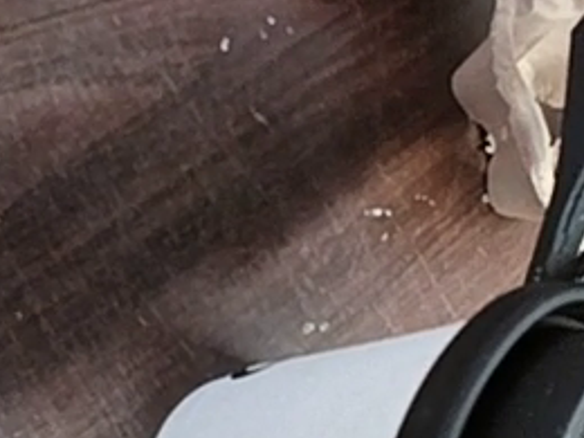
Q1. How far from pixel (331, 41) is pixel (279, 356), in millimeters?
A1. 108 mm

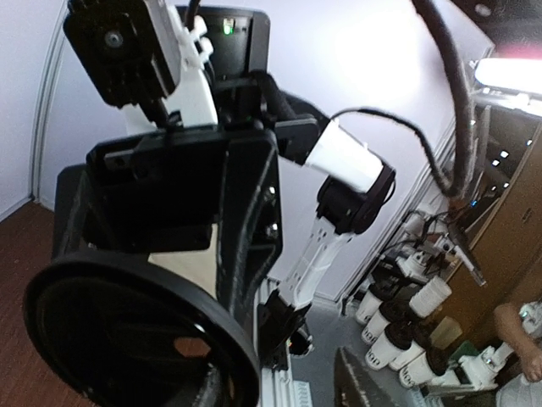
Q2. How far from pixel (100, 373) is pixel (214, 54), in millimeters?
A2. 184 mm

